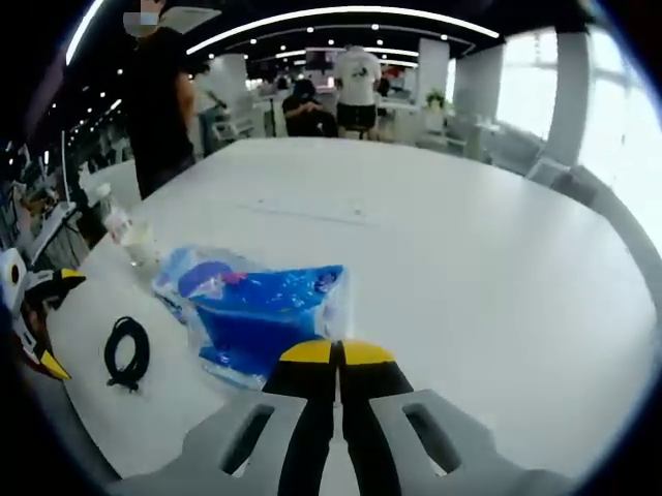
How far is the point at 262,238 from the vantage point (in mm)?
365

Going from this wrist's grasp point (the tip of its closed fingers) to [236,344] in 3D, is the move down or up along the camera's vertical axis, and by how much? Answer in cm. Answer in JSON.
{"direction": "down", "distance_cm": 2.0}

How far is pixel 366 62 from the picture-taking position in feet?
5.824

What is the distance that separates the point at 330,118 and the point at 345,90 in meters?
0.391

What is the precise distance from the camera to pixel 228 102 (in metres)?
2.796

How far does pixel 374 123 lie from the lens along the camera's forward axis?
2.304 metres

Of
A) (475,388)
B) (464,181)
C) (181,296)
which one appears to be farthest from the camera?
(464,181)

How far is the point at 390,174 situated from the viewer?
57.6 cm

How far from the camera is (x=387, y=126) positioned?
2.640 metres

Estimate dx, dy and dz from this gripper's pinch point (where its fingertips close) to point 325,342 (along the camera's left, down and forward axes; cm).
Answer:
(1.6, -0.4, -2.2)

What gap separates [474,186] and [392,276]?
1.566ft

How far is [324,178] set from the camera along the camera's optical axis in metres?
0.551

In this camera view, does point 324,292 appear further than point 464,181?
No

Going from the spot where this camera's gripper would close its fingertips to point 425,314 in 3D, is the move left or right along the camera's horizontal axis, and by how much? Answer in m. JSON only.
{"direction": "right", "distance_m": 0.103}

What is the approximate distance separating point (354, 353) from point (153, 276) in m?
0.383

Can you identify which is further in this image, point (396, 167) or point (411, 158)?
point (411, 158)

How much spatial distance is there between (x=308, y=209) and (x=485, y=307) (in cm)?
36.2

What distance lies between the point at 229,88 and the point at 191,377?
13.823ft

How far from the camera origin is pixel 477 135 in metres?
1.928

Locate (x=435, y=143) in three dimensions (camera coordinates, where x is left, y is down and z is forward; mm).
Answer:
(-1263, -1270, 2333)

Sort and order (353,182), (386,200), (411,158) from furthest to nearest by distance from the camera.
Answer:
(411,158), (353,182), (386,200)

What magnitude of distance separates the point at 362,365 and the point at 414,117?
3.056m

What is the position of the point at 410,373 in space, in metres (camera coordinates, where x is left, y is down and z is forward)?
(-0.080, 0.138, 0.194)

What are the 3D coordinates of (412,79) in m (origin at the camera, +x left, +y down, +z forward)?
(-1.880, -4.042, 3.986)

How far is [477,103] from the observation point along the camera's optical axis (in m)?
3.280

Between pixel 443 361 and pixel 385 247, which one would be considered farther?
pixel 385 247

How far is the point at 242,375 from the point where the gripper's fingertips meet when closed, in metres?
0.090
